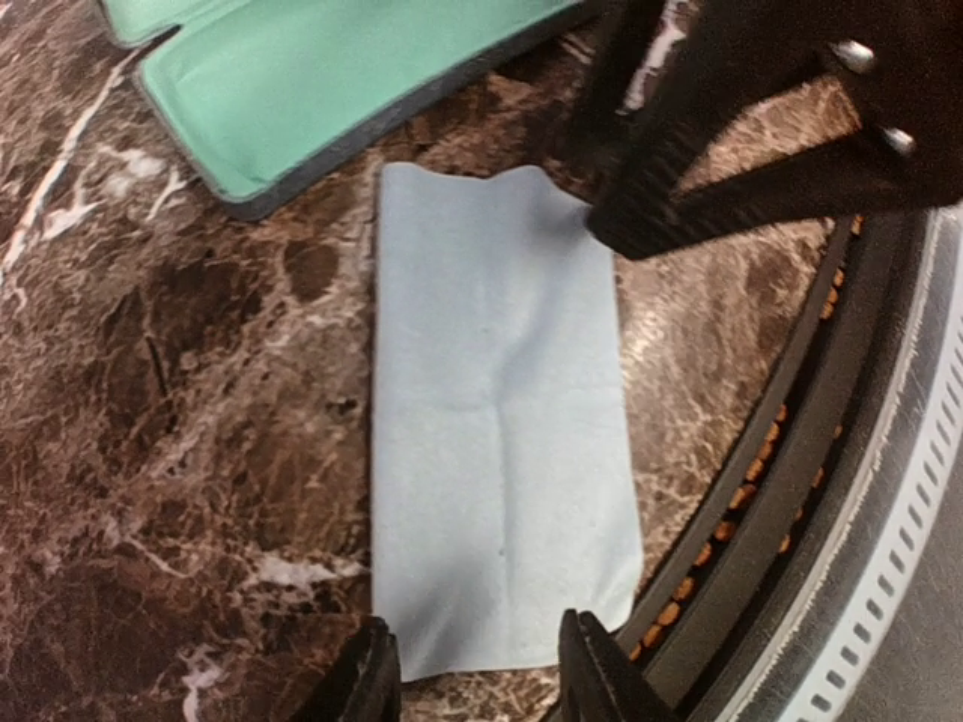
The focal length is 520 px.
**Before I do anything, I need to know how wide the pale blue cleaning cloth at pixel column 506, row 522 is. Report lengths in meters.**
0.068 m

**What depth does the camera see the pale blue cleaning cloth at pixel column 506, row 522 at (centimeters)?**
13.0 cm

